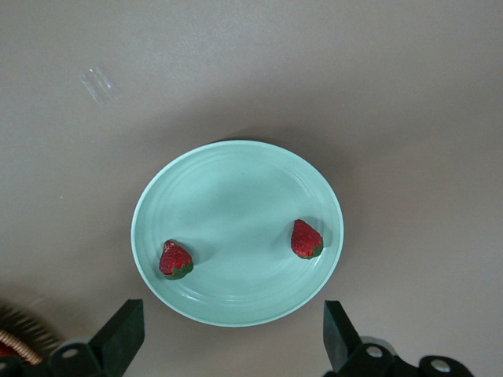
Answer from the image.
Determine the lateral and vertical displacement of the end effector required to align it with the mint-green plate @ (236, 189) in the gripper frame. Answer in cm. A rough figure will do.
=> 1 centimeter left and 5 centimeters up
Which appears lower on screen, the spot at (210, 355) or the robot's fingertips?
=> the spot at (210, 355)
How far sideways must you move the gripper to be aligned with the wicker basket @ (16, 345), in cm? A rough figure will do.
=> 22 centimeters left
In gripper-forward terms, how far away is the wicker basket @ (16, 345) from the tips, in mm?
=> 119 millimeters
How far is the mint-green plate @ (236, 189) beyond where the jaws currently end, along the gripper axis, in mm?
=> 130 millimeters
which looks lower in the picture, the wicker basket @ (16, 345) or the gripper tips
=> the wicker basket @ (16, 345)
